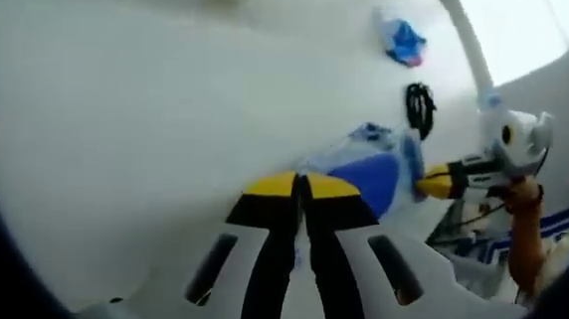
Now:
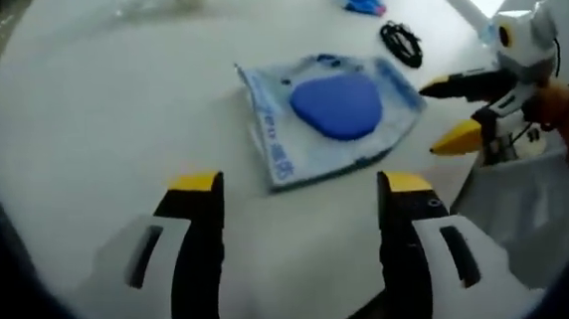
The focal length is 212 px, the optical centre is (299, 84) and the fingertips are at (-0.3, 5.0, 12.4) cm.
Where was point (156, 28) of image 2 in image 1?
[176, 17]
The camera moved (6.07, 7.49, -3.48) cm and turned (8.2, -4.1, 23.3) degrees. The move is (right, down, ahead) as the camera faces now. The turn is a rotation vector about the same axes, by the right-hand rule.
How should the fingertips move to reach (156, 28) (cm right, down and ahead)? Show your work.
Match in image 1: (176, 17)
Lens distortion: too large to triangulate
Estimated depth ≈ 20.0 cm
Right of the camera ≈ -16.6 cm
Down from the camera ≈ -6.5 cm
Offset = (right, down, depth) − fingertips = (-16.6, -6.5, 20.0) − (-0.3, 5.0, 12.4) = (-16.3, -11.5, 7.6) cm
Between the fingers? no
